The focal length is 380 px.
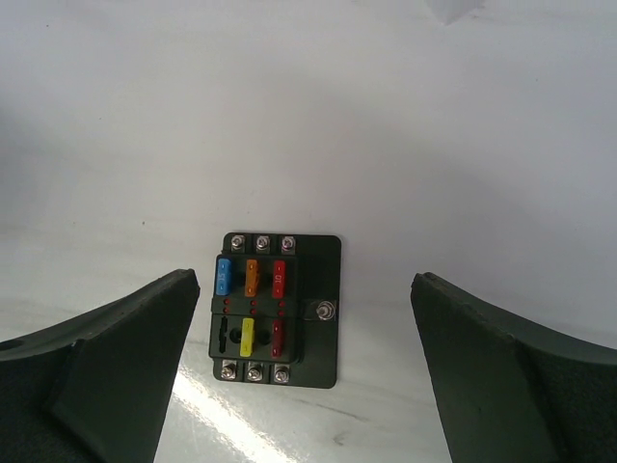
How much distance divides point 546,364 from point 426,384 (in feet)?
0.49

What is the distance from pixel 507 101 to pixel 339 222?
123 millimetres

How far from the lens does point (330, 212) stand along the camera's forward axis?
22.5cm

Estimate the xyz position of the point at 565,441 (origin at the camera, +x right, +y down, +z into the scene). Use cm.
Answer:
(4.5, 3.7, 6.6)

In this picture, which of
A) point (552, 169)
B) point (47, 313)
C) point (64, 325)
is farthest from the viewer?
point (47, 313)

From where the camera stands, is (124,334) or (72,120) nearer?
(124,334)

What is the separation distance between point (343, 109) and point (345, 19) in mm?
62

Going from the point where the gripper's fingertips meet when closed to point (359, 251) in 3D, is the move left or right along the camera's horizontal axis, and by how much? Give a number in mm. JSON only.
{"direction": "right", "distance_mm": 33}

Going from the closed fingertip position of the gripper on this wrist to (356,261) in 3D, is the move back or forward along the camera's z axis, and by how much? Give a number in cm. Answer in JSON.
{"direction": "forward", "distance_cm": 7.0}

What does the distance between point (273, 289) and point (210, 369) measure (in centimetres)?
6.9

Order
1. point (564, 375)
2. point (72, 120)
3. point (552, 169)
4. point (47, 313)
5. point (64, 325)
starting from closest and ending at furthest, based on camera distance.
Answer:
point (564, 375), point (64, 325), point (552, 169), point (47, 313), point (72, 120)

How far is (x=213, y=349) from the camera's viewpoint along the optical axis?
0.662ft

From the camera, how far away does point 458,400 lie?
10.6cm

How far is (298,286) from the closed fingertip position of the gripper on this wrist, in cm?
5.7

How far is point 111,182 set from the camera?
0.806 feet

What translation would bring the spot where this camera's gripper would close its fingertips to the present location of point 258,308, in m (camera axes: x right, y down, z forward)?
(-0.022, 0.021, 0.050)

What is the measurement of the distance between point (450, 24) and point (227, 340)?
231 millimetres

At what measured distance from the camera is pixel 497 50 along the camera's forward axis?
228mm

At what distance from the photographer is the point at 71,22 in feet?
0.89

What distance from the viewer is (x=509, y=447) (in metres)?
0.08

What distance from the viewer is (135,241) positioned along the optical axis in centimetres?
23.7

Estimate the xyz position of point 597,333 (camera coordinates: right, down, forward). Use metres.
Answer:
(0.151, 0.053, 0.198)

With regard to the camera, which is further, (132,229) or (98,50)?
(98,50)

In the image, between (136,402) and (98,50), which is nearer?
(136,402)

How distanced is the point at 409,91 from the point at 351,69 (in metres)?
0.04

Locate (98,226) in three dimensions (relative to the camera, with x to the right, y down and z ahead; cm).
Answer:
(-13.7, -0.5, 24.2)

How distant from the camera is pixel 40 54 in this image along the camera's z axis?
269 millimetres
